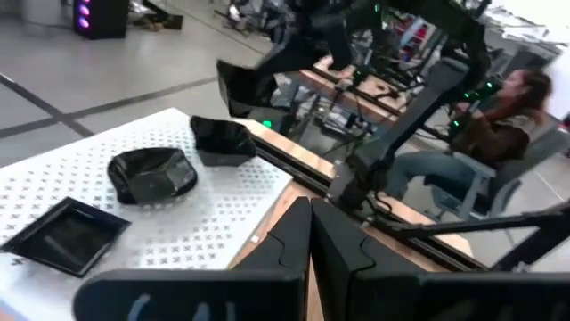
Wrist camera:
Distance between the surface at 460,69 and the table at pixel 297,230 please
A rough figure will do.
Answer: 0.61 meters
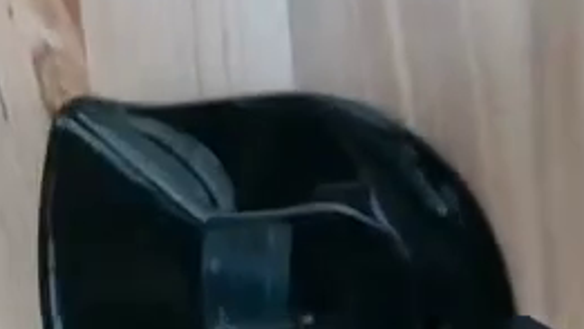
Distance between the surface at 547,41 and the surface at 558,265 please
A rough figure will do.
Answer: 0.04 meters
